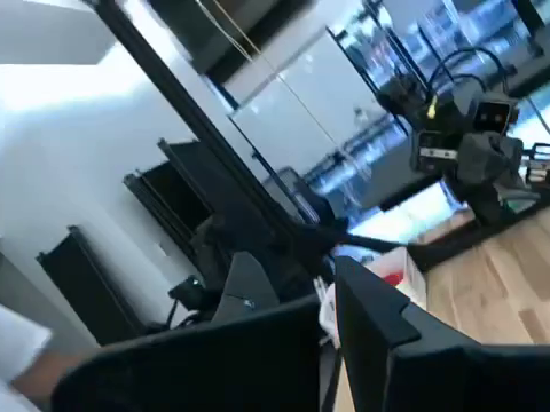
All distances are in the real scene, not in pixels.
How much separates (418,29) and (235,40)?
5.278 ft

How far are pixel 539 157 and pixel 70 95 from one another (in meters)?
3.38

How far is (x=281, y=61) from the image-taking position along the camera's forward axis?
3412 mm

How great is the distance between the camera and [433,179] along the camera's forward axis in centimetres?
106.3

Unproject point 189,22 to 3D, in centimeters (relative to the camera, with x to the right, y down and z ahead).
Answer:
(-78.4, -170.6, 352.4)

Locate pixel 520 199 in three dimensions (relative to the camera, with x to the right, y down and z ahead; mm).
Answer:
(460, -12, 660)

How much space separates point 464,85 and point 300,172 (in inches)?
90.25

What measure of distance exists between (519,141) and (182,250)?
111.22 inches

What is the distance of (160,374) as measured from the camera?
0.170 feet

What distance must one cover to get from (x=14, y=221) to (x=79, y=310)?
0.90m

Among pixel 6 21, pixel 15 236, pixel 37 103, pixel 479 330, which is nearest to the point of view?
pixel 479 330

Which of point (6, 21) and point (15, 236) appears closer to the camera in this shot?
point (6, 21)

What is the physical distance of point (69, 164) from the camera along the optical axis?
9.726ft

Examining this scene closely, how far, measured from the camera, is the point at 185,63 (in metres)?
3.61

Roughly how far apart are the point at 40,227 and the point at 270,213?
9.844 ft

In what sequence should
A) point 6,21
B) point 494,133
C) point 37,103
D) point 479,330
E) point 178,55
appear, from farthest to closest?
point 178,55 → point 37,103 → point 6,21 → point 479,330 → point 494,133

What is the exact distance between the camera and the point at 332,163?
11.060 ft

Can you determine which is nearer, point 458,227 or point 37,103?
point 458,227

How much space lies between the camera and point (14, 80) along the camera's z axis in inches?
116.13

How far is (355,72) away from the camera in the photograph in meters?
3.09

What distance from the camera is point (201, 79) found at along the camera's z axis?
11.907 feet

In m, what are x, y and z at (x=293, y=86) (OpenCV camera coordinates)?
(0.171, -1.044, 3.254)

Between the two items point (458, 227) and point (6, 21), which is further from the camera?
point (6, 21)
